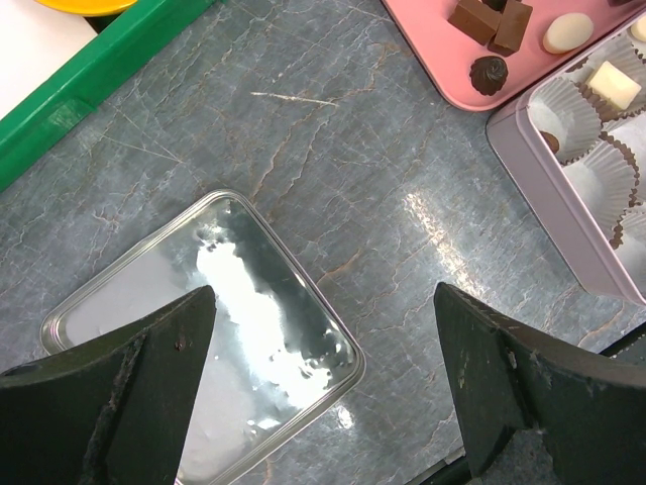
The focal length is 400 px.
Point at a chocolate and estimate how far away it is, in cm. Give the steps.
Position in the image: (490, 71)
Edges: (469, 75), (507, 75)
Size in the image = 507 - 469 = 38 px
Physical size ≈ 2.7 cm
Depth = focal length * physical size / size in the image = 400 * 2.7 / 38 = 28.4 cm
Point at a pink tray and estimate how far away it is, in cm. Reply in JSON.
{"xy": [447, 53], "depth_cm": 31.1}
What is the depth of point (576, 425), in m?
0.064
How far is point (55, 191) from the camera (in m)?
0.295
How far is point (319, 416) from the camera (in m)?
0.315
